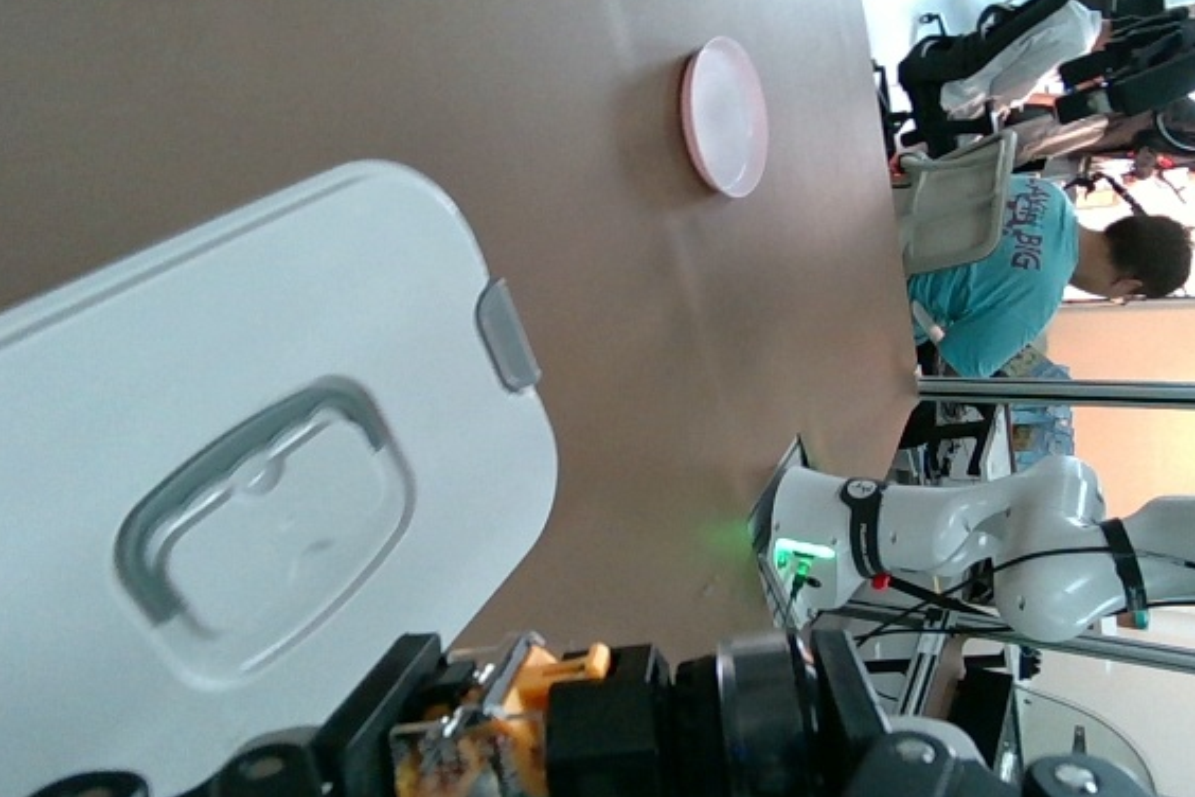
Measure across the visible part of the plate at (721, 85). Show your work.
Real span: about 18.1 cm
Edges: (714, 39), (733, 195)
Span in pixels = sqrt((733 - 714)^2 + (195 - 39)^2) = 157 px
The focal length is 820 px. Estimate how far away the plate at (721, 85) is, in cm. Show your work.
Depth = focal length * real span / span in pixels = 820 * 18.1 / 157 = 94.5 cm
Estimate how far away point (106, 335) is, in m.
0.293
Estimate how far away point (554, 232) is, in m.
0.729
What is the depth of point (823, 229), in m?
1.268
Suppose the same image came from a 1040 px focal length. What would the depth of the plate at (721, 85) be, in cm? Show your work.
Depth = focal length * real span / span in pixels = 1040 * 18.1 / 157 = 119.9 cm
